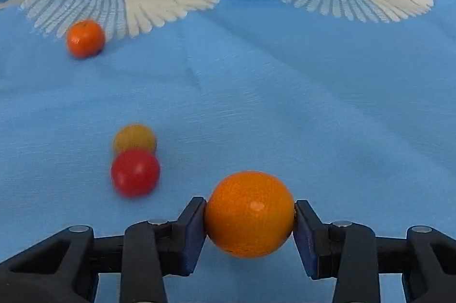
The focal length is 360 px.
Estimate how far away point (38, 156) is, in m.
0.221
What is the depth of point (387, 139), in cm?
21.6
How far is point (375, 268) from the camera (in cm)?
7.2
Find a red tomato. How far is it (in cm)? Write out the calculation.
Pixel: (135, 170)
Opposite edges: (129, 149), (142, 195)
Span in the image = sqrt((142 - 129)^2 + (195 - 149)^2) = 48 px
Real span ≈ 2.8 cm
Depth = focal length * real span / span in the image = 360 * 2.8 / 48 = 21.0 cm
